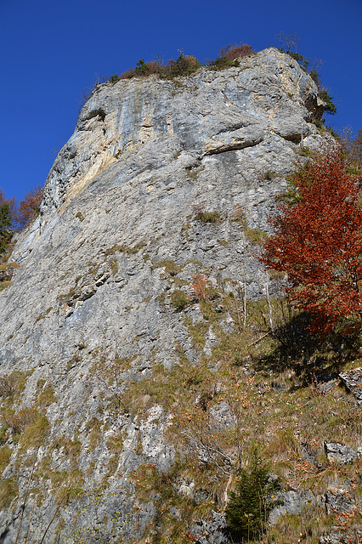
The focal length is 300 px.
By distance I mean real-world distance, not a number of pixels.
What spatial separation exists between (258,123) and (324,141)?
586 cm

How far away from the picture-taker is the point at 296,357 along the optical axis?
34.4ft

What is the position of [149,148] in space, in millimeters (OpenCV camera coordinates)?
(-2848, -11050, 26375)

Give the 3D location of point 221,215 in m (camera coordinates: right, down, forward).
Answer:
(2.68, -3.75, 19.59)

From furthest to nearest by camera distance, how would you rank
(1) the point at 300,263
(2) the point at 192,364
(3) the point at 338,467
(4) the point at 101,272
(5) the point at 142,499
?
1. (4) the point at 101,272
2. (2) the point at 192,364
3. (1) the point at 300,263
4. (5) the point at 142,499
5. (3) the point at 338,467

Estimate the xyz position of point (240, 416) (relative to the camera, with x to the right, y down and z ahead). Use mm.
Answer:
(1792, 4396, 8953)

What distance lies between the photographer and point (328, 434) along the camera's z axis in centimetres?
714

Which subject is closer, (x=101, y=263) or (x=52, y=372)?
(x=52, y=372)

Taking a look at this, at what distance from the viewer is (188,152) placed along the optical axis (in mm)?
25047

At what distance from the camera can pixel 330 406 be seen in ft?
25.9

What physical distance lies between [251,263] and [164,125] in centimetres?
1818

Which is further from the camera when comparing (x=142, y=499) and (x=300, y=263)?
(x=300, y=263)

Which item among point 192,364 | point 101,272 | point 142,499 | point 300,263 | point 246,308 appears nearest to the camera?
point 142,499

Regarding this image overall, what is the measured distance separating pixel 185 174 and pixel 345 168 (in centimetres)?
1127

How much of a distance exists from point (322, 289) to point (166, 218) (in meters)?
13.5

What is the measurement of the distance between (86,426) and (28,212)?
148 ft

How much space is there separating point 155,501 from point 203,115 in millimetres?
28010

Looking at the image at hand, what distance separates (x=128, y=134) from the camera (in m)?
28.3

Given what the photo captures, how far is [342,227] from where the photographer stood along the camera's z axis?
31.4 ft

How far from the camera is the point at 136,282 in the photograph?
17000mm

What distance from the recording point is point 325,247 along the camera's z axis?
939 centimetres

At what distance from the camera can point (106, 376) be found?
42.2 feet

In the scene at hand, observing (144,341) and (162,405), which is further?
(144,341)
